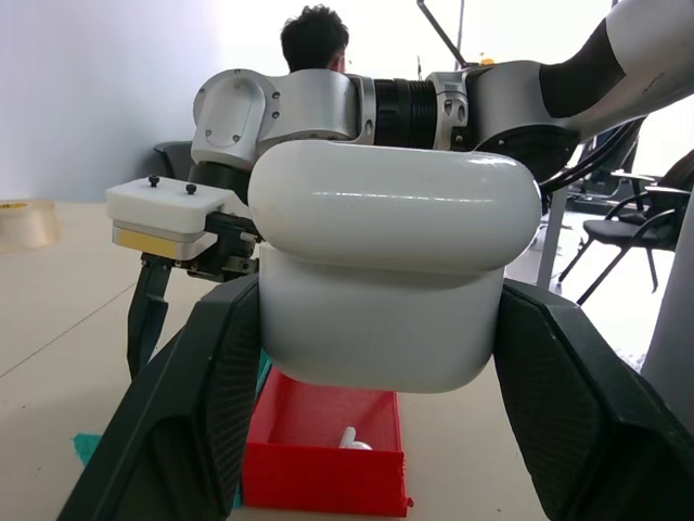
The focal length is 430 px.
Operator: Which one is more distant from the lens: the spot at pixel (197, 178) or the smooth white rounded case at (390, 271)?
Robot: the spot at pixel (197, 178)
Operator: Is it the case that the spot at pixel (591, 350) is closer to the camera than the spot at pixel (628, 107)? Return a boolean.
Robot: true
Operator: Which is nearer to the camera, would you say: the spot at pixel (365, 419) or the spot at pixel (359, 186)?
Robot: the spot at pixel (359, 186)
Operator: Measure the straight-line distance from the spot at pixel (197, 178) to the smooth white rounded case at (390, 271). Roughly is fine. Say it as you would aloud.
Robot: eight inches
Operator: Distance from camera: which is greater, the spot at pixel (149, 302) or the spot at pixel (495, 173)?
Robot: the spot at pixel (149, 302)
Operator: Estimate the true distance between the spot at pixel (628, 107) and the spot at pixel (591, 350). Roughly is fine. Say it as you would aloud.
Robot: ten inches
